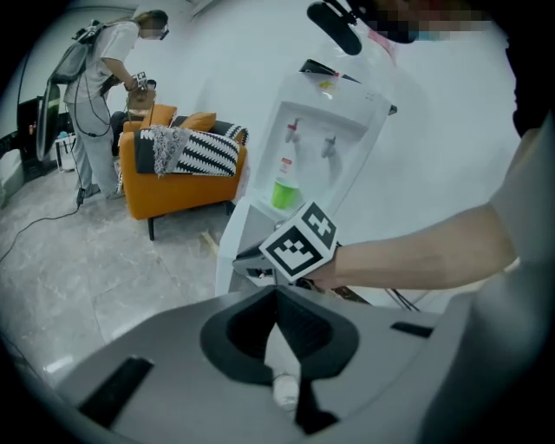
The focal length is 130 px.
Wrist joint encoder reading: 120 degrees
1. how far away is the dispenser at (x=320, y=131) from the camera in this shot
30 centimeters
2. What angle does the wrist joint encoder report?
The wrist joint encoder reports 120 degrees.
3. If I'm looking through this camera, how far away is the orange sofa at (x=182, y=192)?
58 centimeters
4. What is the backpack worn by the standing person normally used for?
It is normally used for carrying things on one's back.
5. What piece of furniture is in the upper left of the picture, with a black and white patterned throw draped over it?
It is an orange sofa.
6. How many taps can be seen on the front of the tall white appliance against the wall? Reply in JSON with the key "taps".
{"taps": 2}
